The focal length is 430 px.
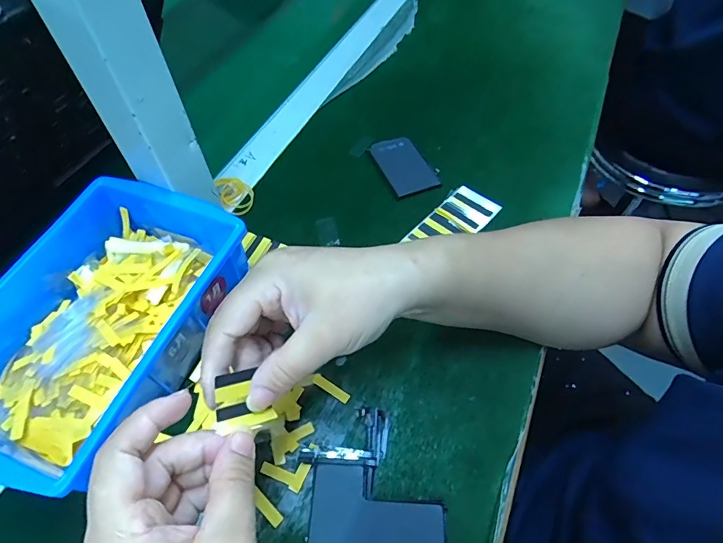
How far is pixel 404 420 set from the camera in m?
0.296

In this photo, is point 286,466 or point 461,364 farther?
point 461,364

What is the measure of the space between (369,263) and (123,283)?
8.73 inches

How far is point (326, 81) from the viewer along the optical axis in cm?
52.1

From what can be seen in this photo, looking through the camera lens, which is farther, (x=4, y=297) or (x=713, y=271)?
(x=4, y=297)

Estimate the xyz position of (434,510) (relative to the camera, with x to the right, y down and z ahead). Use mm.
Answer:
(42, 137, 246)

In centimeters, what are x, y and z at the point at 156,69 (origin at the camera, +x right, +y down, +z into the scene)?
(-13.4, -13.2, 28.0)

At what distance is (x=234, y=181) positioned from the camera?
0.422 m

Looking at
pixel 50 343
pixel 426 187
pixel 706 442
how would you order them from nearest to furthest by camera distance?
1. pixel 706 442
2. pixel 50 343
3. pixel 426 187

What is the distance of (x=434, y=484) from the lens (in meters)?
0.271

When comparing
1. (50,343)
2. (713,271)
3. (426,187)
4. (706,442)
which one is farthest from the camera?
(426,187)

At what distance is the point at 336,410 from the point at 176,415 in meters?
0.124

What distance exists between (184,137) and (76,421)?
20.9cm

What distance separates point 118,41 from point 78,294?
19.0 centimetres

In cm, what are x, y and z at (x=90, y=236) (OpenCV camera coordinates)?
(-21.9, -2.9, 34.5)

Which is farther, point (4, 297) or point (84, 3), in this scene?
point (4, 297)

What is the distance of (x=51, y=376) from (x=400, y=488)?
243 mm

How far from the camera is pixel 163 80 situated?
0.287 m

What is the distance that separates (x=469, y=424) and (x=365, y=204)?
0.219 meters

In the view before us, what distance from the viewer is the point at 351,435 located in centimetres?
29.0

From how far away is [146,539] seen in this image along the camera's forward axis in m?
0.160

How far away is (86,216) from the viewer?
0.340 meters

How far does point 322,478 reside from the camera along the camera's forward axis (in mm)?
259
